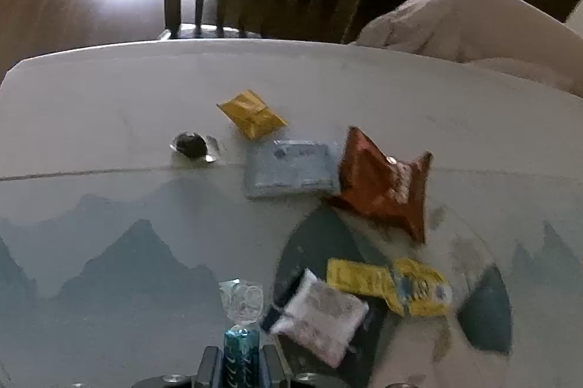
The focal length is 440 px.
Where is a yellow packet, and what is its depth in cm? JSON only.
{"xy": [248, 111], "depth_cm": 40.6}
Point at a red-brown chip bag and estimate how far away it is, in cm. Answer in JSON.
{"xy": [384, 189], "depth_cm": 36.9}
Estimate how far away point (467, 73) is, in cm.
50.9
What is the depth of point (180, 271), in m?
0.359
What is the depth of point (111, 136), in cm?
40.6
